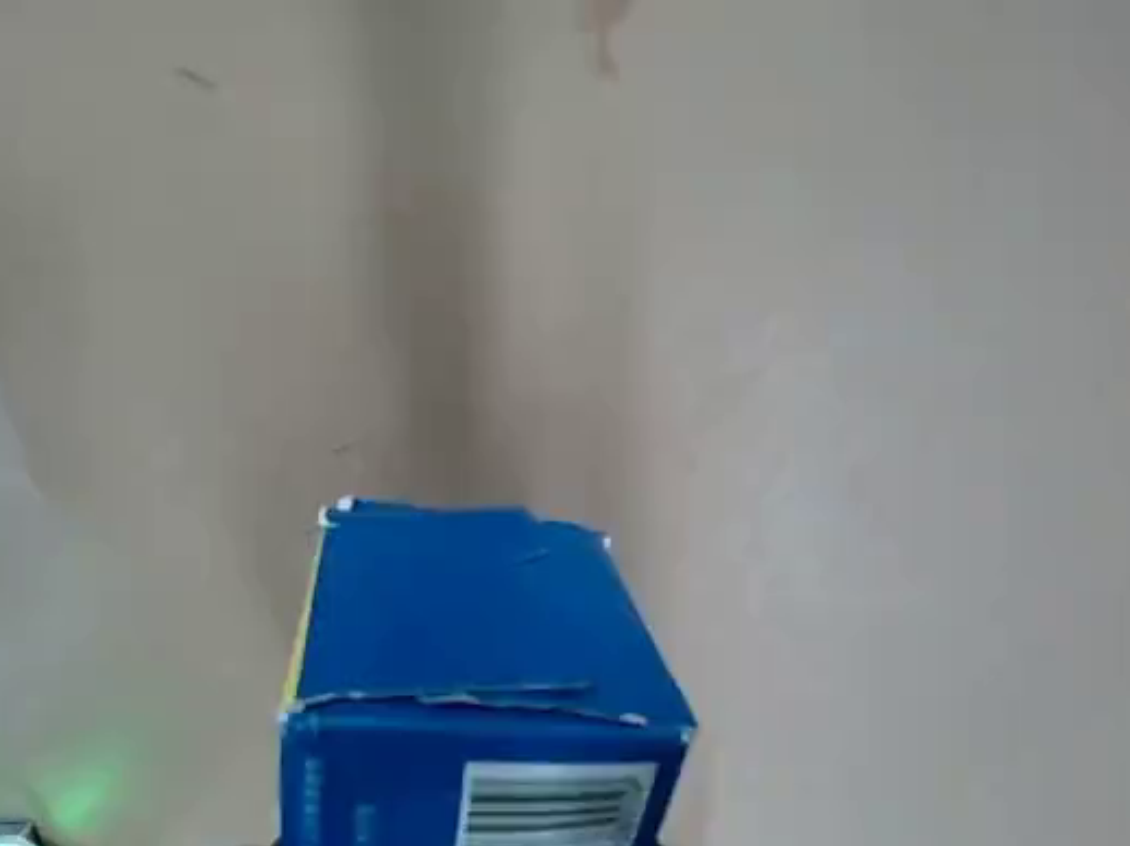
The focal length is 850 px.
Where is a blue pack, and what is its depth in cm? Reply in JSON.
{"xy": [487, 722], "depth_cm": 9.1}
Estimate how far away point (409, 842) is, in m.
0.096
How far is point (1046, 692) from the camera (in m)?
0.511
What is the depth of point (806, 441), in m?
0.457
